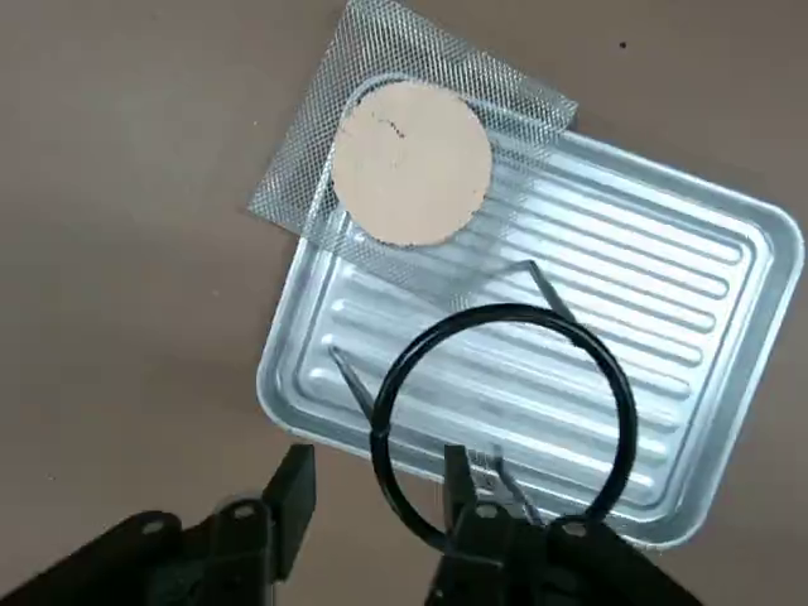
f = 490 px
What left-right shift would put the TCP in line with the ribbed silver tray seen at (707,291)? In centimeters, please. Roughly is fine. Roughly 17 cm right.
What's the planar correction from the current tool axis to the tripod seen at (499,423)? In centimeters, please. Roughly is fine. It's 6 cm right and 3 cm down.
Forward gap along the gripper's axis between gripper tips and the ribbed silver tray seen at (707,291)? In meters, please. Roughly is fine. Approximately 0.12 m.
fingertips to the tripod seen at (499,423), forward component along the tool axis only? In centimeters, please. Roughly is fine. 12 cm forward.
